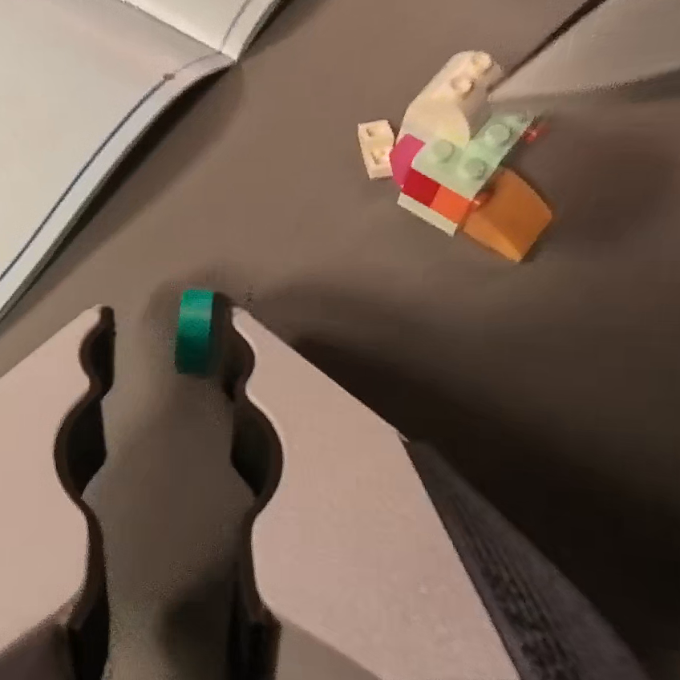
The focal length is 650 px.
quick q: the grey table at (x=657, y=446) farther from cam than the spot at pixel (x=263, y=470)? yes
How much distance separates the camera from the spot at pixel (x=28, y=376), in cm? 9.9
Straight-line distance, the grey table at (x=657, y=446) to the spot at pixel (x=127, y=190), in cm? 14.5
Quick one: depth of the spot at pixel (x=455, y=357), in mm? 170
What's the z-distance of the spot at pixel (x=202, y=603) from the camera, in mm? 138
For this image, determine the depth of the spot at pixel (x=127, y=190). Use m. 0.177
